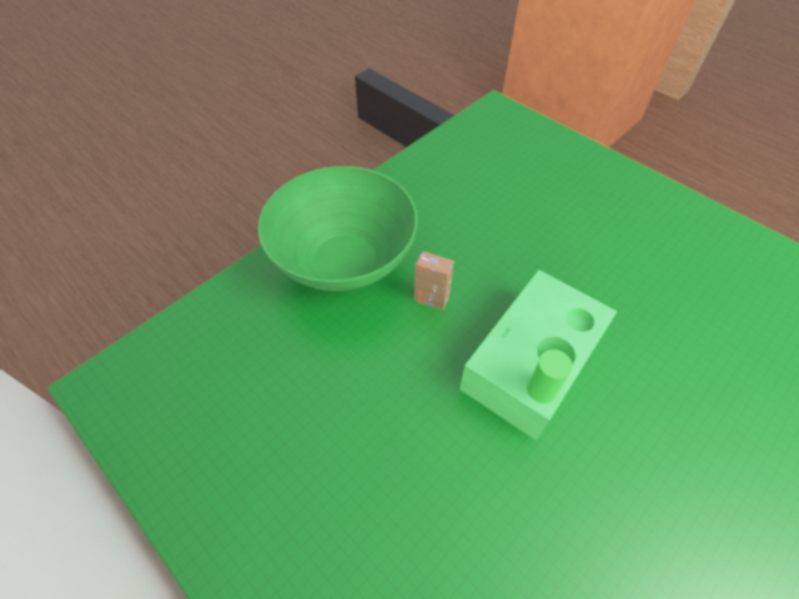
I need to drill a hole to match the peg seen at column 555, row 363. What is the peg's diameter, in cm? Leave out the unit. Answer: 3.6
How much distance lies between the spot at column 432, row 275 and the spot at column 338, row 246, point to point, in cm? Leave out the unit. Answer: 20.0
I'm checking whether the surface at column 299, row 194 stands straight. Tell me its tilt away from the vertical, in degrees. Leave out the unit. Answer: 23
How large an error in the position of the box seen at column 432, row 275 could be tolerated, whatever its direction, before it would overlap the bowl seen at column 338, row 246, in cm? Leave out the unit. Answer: 2.0
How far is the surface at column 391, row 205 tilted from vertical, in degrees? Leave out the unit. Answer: 31
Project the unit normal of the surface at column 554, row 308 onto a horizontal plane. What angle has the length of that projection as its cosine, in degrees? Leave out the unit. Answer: 90
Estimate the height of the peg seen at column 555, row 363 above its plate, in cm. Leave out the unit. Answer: 6.7
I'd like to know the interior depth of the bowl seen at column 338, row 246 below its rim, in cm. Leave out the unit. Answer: 8.9
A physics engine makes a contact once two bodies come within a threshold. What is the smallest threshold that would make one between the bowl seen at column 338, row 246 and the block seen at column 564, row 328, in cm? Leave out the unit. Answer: 16.0
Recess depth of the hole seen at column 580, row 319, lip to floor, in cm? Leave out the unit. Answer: 1.5
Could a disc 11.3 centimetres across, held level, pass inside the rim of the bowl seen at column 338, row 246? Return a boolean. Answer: true
